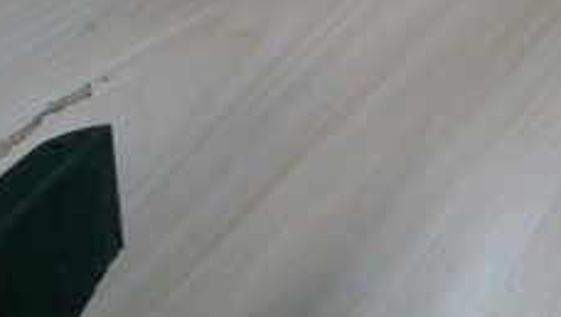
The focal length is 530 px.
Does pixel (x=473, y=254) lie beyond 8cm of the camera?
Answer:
Yes
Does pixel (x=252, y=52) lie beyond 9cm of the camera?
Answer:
Yes
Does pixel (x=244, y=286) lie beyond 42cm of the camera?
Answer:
No
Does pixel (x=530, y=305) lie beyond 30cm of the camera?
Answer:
No
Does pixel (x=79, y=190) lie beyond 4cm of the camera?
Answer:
Yes
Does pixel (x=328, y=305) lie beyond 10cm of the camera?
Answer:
Yes
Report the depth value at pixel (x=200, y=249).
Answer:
The camera is 17.7cm from pixel (x=200, y=249).
